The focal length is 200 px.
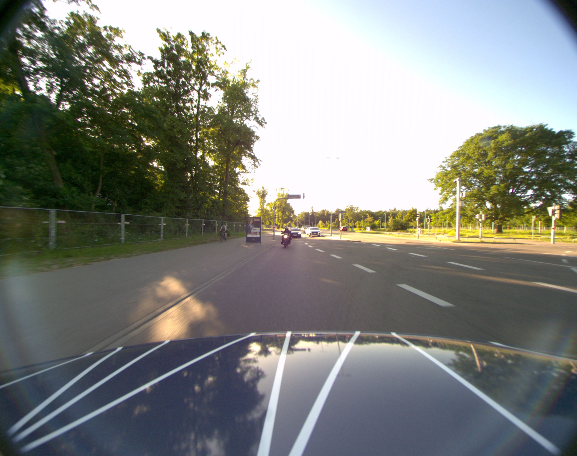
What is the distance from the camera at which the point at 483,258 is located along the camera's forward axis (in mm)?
9633

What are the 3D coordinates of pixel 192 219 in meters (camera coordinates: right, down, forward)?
(-10.80, -1.23, 22.59)

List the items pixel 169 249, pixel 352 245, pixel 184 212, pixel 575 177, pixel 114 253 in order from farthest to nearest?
pixel 575 177, pixel 184 212, pixel 352 245, pixel 169 249, pixel 114 253

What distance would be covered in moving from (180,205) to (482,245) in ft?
91.6

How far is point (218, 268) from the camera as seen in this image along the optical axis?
7.91 metres

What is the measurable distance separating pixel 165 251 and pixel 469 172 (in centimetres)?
4716

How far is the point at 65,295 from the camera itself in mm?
4691

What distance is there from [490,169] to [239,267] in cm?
4402

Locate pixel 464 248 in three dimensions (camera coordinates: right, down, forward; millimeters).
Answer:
(12115, 1244, 13997)

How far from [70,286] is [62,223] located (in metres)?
9.15

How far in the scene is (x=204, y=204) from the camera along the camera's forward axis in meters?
25.0

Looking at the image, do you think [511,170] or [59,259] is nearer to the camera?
[59,259]

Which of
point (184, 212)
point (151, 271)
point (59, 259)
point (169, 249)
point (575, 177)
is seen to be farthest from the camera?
point (575, 177)

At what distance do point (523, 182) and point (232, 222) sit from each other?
4839 cm

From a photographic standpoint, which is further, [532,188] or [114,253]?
[532,188]

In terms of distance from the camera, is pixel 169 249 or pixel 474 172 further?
pixel 474 172

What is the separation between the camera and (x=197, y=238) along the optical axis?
19596 millimetres

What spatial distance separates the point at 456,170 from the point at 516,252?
36.9m

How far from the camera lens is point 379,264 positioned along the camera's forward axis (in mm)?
8718

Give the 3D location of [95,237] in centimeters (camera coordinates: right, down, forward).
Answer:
(-1200, 43, 1250)

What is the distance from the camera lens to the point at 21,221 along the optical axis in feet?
29.1

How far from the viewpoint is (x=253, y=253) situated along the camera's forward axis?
40.3 ft

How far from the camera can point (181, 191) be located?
21946 millimetres
